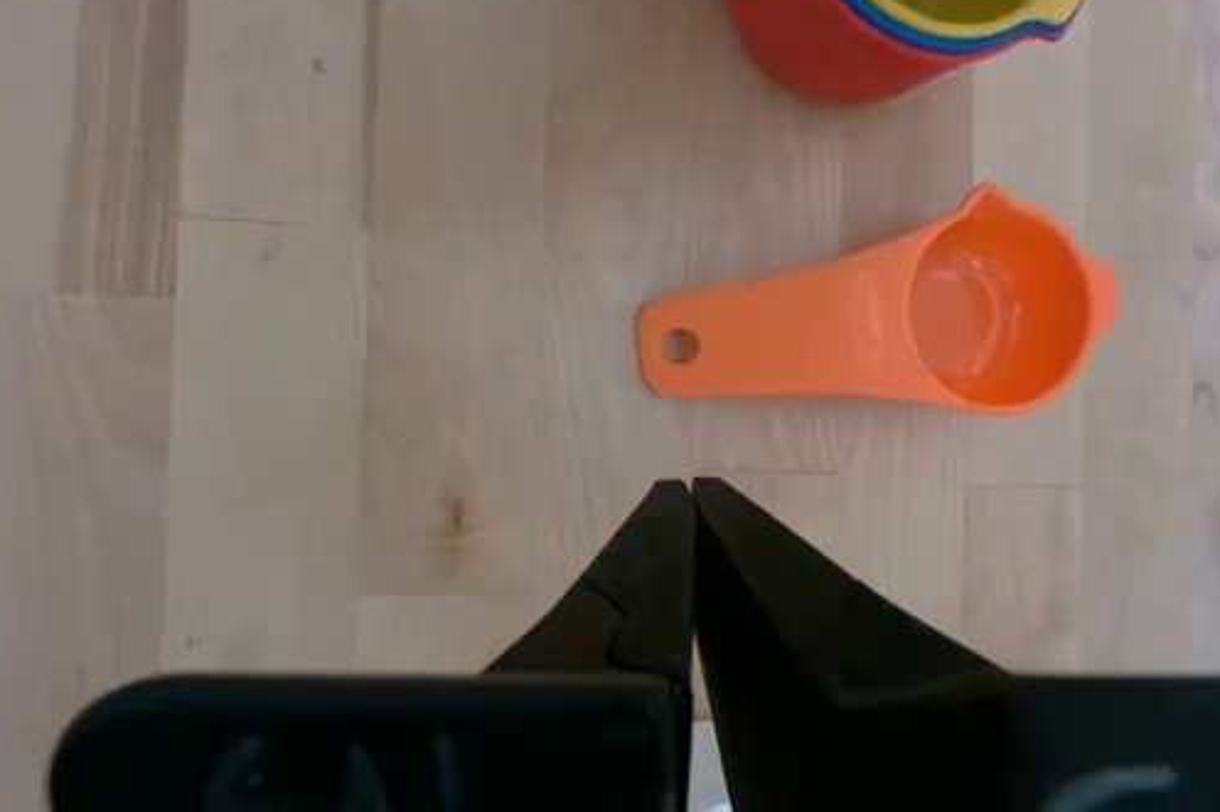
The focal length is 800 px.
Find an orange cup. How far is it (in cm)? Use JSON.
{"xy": [955, 318], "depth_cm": 24.6}
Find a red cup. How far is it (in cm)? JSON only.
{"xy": [812, 45], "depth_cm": 20.2}
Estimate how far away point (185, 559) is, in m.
0.200
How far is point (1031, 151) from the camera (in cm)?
26.3
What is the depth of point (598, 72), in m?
0.227
